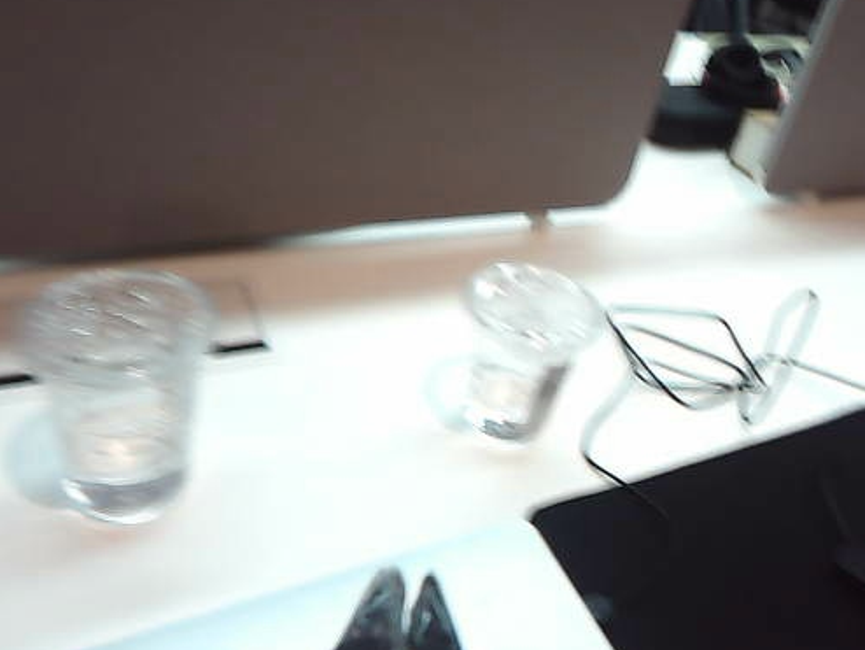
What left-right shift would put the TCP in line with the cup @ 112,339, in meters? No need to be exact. 0.19 metres to the left.
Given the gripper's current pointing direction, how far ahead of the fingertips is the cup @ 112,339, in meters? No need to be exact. 0.28 metres.
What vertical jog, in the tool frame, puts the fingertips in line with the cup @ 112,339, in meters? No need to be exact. 0.14 metres down.
